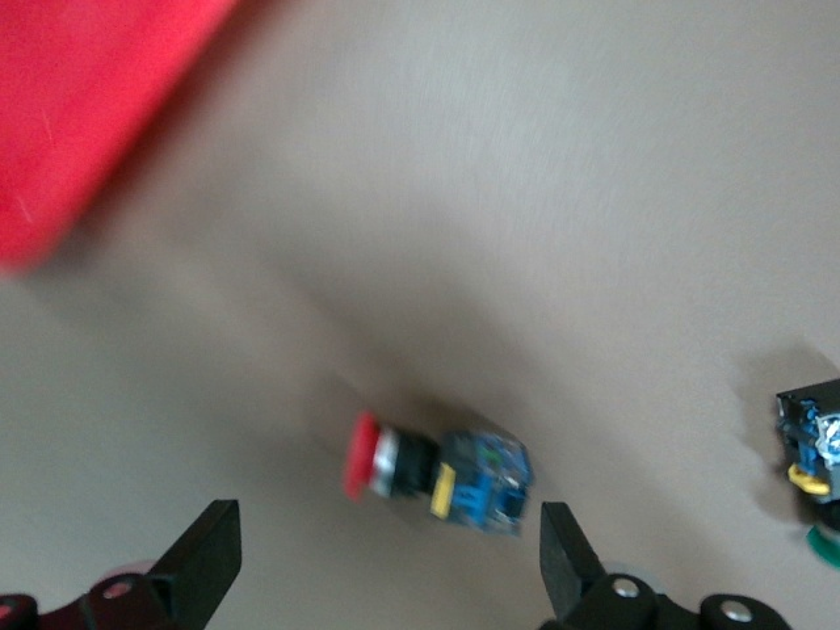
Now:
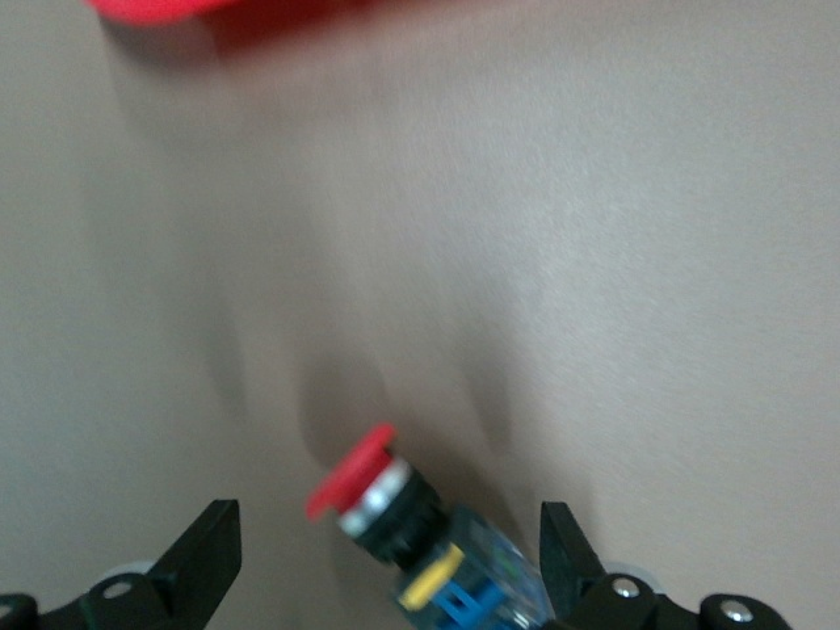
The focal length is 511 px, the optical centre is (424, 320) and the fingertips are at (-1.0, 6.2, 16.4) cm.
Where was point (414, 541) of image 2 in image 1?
[422, 474]
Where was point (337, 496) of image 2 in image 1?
[358, 475]
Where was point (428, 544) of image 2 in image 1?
[431, 471]
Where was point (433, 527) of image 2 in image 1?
[428, 459]
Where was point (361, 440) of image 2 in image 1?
[352, 431]
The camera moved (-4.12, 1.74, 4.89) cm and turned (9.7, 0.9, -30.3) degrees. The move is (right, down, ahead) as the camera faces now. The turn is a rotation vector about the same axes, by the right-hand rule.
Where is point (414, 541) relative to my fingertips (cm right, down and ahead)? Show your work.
Same point in image 1: (422, 474)
Lens distortion: small
Corrected for the turn = (422, 474) rotated by (-9.7, -0.9, 30.3) degrees = (308, 544)
Disparity in x = 308 - 414 = -106 px
Pixels from centre = 308 - 424 = -116 px
Depth = (focal length * move right - pixels from centre * move ahead) / disparity = (511 * (-4.12) - (-116) * 4.89) / (-106) = (-2105.32 - (-567.24)) / (-106) = -1538.08 / (-106) = 14.5 cm
Right of the camera = (x - centre x) * depth / focal length = (414 - 424) * 14.5 / 511 = -0.3 cm
Down from the camera = (y - centre y) * depth / focal length = (541 - 320) * 14.5 / 511 = 6.3 cm
From the fingertips = (right, down, depth) - fingertips = (-0.3, 6.3, 14.5) - (-1.0, 6.2, 16.4) = (0.7, 0.1, -1.9) cm
Between the fingers? yes
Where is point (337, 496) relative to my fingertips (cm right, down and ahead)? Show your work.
Same point in image 1: (358, 475)
Lens distortion: small
Corrected for the turn = (358, 475) rotated by (-9.7, -0.9, 30.3) degrees = (249, 510)
Disparity in x = 249 - 337 = -88 px
Pixels from centre = 249 - 424 = -175 px
Depth = (focal length * move right - pixels from centre * move ahead) / disparity = (511 * (-4.12) - (-175) * 4.89) / (-88) = (-2105.32 - (-855.75)) / (-88) = -1249.57 / (-88) = 14.2 cm
Right of the camera = (x - centre x) * depth / focal length = (337 - 424) * 14.2 / 511 = -2.4 cm
Down from the camera = (y - centre y) * depth / focal length = (496 - 320) * 14.2 / 511 = 4.9 cm
From the fingertips = (right, down, depth) - fingertips = (-2.4, 4.9, 14.2) - (-1.0, 6.2, 16.4) = (-1.4, -1.3, -2.2) cm
Between the fingers? maybe
